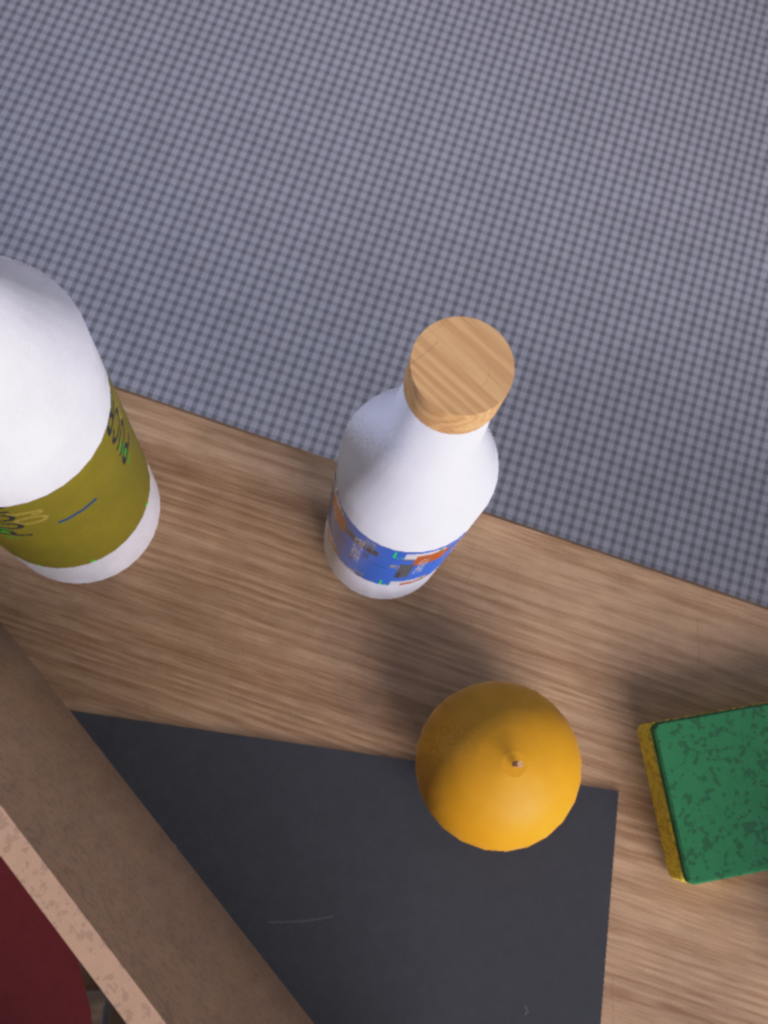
Out of the bottle at (419, 461) and the point at (702, 764), which is closer in?
the bottle at (419, 461)
how far the point at (223, 888) from the point at (15, 366)
No need to be exact. Don't use digits.
two hundred seventy-five millimetres
How far is the point at (375, 546) to the bottle at (419, 461)? No need to be exact. Don't use digits.
seventy-six millimetres
